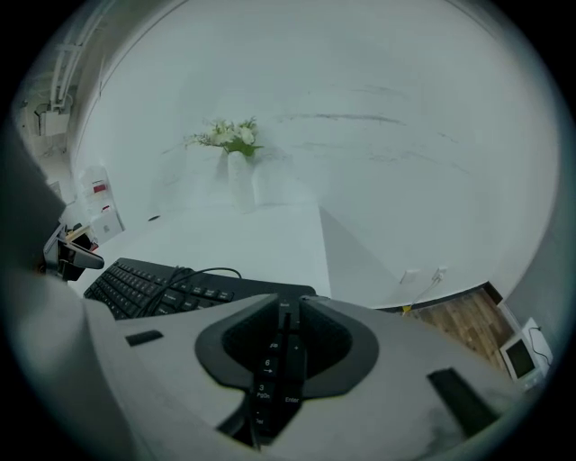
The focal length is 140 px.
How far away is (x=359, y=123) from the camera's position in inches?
13.89

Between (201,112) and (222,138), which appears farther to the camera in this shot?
(201,112)

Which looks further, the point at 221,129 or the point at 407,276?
the point at 407,276

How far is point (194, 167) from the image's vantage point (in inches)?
19.49

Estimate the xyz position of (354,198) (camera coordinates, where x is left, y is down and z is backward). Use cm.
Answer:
(-23.9, -10.7, -46.2)

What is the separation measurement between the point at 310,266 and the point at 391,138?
50.8cm

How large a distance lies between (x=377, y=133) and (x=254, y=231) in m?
0.506

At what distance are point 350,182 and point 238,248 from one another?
0.418m

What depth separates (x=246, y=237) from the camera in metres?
0.320

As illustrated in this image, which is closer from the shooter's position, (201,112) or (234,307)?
(234,307)

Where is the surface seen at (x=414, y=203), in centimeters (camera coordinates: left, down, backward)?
(-50.2, -9.6, -42.3)

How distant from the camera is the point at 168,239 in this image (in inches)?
13.15

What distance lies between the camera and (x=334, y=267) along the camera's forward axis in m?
0.600

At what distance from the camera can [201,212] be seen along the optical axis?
1.700 ft

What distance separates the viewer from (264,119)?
1.281ft

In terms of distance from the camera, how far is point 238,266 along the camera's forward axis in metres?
0.231

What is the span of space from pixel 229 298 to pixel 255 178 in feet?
1.471
